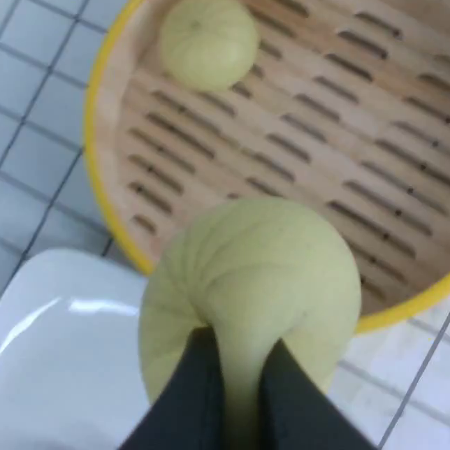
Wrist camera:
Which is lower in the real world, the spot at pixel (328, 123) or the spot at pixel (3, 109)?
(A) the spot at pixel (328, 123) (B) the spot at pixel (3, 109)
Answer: B
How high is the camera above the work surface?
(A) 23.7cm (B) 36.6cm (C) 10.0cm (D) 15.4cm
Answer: B
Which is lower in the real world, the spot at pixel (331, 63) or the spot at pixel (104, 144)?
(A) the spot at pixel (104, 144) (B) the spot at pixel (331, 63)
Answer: B
